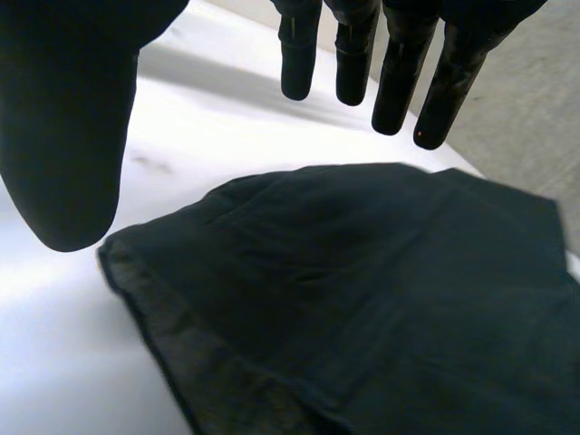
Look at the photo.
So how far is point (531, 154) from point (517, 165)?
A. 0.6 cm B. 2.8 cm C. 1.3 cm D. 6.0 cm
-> B
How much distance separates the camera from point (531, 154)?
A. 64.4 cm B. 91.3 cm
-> A
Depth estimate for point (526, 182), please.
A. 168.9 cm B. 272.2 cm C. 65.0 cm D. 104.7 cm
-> C
